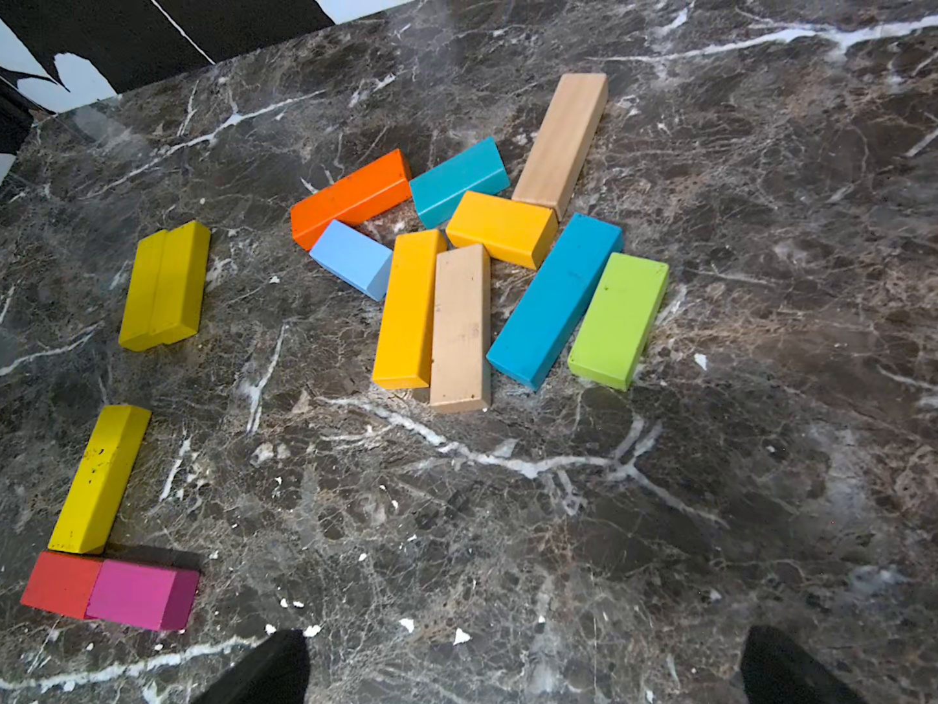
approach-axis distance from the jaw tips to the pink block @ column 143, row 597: 106 millimeters.
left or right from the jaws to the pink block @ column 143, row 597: Left.
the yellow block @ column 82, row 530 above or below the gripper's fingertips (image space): Above.
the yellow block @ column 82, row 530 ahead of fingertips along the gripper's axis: 144 millimeters.
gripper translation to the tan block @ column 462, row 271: 34 millimeters left, then 37 millimeters up, then 190 millimeters forward.
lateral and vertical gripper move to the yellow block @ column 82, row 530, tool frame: 273 millimeters left, then 101 millimeters down.
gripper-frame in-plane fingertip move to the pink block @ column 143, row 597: 209 millimeters left, then 111 millimeters down.
